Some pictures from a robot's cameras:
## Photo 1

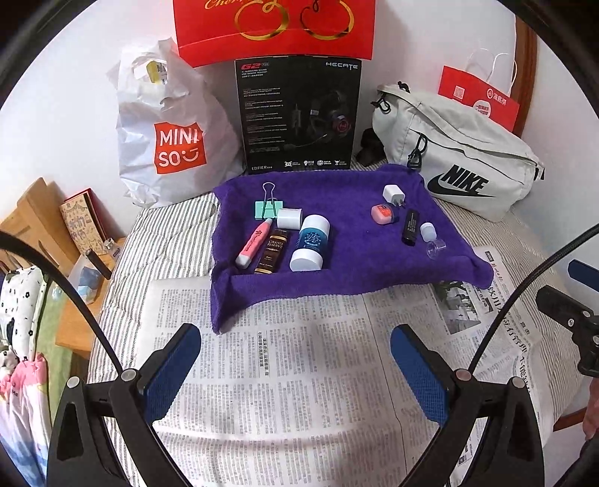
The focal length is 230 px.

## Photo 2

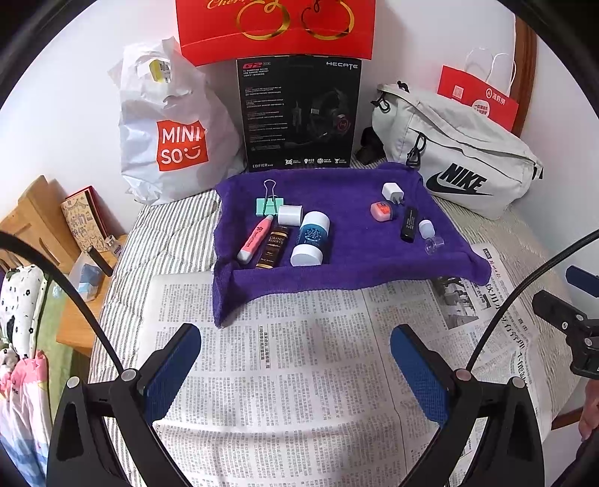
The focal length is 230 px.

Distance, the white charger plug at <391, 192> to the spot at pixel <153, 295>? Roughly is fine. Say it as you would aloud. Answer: Thirty-nine centimetres
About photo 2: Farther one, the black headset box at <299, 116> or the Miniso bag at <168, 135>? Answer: The black headset box
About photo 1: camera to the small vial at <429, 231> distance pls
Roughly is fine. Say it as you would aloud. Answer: Thirty centimetres
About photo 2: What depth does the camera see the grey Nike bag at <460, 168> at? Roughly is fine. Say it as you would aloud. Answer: Thirty-one centimetres
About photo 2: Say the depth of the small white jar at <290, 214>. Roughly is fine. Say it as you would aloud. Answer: Thirty-one centimetres
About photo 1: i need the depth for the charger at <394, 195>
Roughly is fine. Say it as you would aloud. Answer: Thirty-four centimetres
